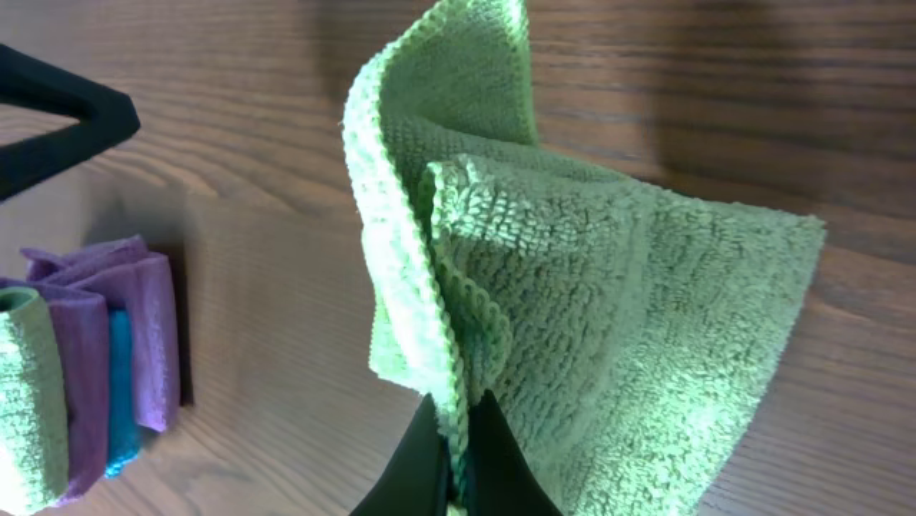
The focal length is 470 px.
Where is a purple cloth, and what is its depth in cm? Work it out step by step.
Position in the image: (78, 308)
Opposite edges: (50, 286), (100, 476)
Span in pixels = sqrt((100 - 50)^2 + (476 - 286)^2) = 196 px
True span ≈ 13.5 cm
Distance from the camera = focal length * true span / span in pixels = 470 * 13.5 / 196 = 32.4 cm
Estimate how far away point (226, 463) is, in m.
0.32
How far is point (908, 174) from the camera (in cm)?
15.1
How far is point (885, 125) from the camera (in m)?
0.15
